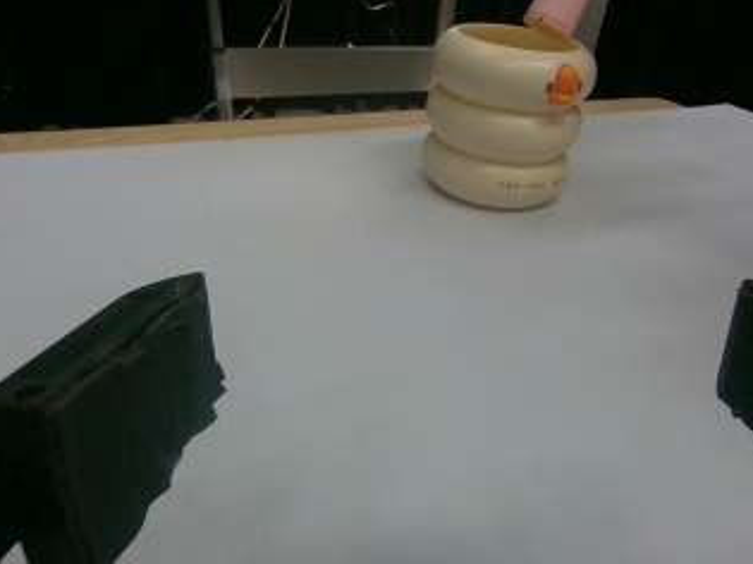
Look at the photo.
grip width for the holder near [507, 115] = 9.6 centimetres.
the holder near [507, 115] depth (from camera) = 30.5 centimetres.
